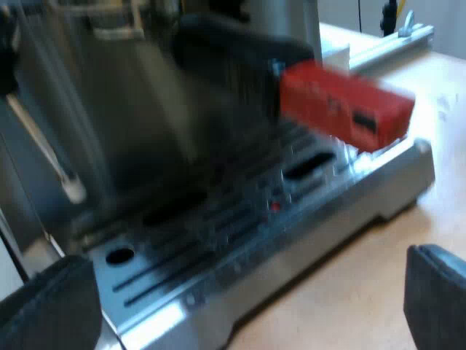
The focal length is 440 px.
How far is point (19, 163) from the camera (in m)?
0.293
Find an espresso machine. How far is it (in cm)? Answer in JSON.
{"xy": [199, 200], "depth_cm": 33.8}
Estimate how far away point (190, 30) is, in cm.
20.5
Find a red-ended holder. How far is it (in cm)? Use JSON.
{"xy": [338, 105], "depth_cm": 14.8}
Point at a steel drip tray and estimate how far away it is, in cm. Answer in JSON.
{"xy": [185, 266], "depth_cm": 28.3}
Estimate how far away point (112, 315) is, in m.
0.256
